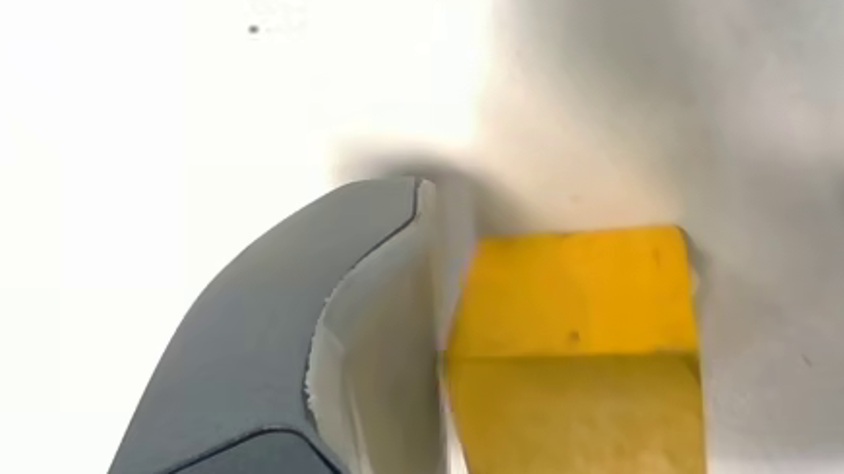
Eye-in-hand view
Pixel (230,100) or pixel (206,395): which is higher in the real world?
pixel (206,395)
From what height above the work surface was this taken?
13 cm
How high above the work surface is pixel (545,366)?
4 cm
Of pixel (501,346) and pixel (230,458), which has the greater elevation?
pixel (230,458)
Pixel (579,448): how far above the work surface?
4 cm
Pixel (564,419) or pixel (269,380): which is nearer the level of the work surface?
pixel (564,419)
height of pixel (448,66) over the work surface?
0 cm
